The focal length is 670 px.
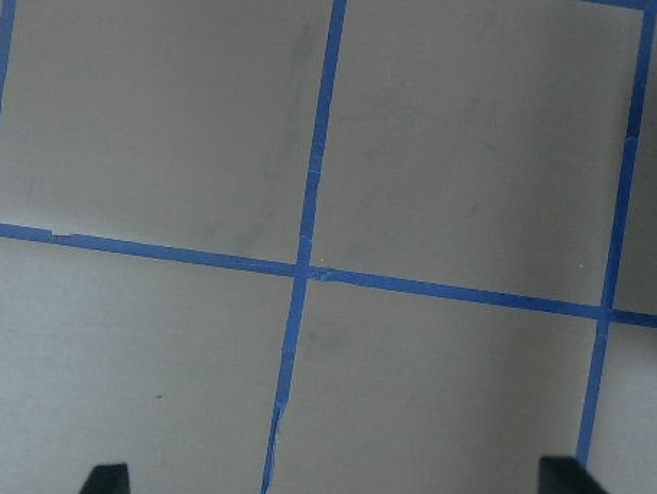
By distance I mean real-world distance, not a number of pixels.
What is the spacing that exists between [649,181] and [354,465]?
0.32 meters

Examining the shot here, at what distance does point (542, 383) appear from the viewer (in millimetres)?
535

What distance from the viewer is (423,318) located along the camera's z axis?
524mm

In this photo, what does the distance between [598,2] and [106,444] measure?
508 millimetres

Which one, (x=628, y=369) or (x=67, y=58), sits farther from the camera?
(x=628, y=369)

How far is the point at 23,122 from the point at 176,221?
137mm

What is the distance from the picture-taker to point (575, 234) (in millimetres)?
530

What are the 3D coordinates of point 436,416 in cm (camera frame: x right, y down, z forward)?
(8.4, 13.2, 53.0)

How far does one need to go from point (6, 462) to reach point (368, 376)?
28.7cm

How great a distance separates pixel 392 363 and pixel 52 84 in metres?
0.33

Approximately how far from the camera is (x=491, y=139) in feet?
1.70

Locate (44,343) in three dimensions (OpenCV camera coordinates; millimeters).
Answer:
(-217, 73, 499)

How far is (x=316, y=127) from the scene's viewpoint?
1.662 feet

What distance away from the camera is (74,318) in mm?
499

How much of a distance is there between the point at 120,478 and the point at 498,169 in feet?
1.43

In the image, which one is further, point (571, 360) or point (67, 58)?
point (571, 360)

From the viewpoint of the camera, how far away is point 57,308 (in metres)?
0.50

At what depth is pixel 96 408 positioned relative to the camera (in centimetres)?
50.5

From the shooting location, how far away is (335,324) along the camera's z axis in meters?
0.52

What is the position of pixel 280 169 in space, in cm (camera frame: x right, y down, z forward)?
(-3.6, -5.9, 50.6)

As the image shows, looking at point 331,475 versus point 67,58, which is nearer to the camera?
point 67,58
